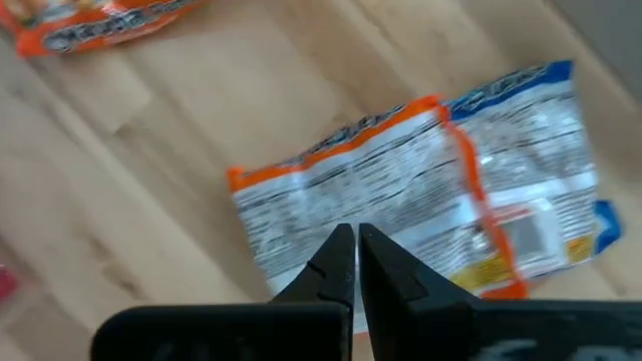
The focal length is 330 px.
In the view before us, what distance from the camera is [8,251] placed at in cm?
20.7

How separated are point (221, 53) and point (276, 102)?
46mm

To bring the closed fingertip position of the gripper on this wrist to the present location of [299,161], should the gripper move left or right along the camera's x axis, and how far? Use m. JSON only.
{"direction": "left", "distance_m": 0.026}

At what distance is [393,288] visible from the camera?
66mm

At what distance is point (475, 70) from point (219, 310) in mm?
215

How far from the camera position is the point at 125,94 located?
0.204 meters

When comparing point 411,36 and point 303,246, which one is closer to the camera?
point 303,246

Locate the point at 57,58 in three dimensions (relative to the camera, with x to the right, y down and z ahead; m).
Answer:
(-0.170, -0.077, 0.203)

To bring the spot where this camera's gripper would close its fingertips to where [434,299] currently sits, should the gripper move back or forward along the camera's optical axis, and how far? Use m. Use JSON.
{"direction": "back", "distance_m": 0.050}

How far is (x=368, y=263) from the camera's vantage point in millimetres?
84

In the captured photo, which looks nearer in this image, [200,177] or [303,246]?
[303,246]

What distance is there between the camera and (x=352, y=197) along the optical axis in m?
0.163

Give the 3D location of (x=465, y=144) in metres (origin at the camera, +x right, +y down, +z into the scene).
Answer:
(0.066, -0.017, 0.154)

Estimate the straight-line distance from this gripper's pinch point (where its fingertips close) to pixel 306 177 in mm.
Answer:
68

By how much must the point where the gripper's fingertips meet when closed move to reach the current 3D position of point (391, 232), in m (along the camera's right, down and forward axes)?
(0.021, 0.007, 0.051)

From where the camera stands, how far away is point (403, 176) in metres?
0.157

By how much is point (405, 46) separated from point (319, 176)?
0.104 m

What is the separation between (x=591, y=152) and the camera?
0.205 metres

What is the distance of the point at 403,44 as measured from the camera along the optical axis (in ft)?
0.665

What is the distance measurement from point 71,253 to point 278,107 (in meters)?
0.162

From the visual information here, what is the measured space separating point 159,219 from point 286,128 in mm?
99

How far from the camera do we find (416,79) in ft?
0.667

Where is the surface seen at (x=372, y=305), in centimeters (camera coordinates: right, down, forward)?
(1.1, 3.2, 8.2)

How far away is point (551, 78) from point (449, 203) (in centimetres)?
10.1

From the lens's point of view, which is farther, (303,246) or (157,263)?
(157,263)
